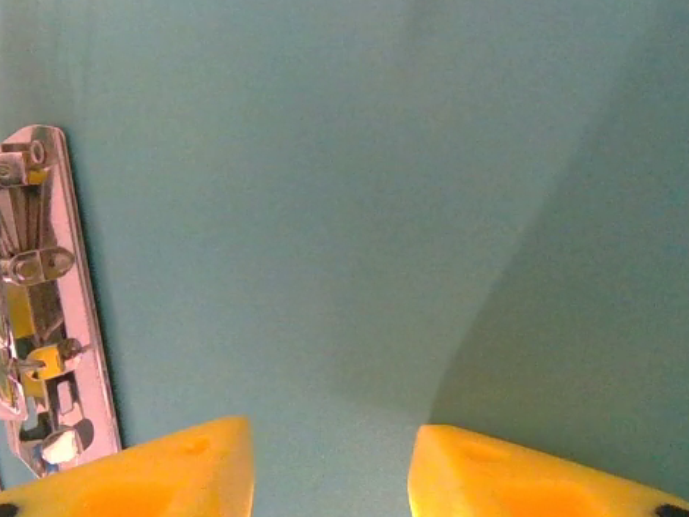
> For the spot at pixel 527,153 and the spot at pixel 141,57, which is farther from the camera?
The spot at pixel 141,57.
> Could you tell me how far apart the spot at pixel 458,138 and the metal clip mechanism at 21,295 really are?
103 mm.
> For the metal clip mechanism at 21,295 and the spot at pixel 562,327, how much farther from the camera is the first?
50 mm.
